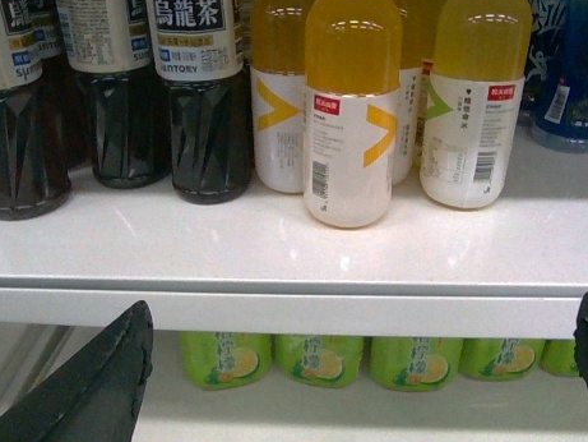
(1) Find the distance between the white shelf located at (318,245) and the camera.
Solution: 35.3 centimeters
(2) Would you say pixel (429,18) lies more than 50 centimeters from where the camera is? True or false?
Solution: false
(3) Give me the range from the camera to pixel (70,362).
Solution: 8.3 centimeters
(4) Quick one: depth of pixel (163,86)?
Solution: 36.1 centimeters
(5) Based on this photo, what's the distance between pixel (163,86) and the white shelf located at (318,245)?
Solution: 15.7 centimeters
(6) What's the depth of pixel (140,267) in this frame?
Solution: 33.8 centimeters
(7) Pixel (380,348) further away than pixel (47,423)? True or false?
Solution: true
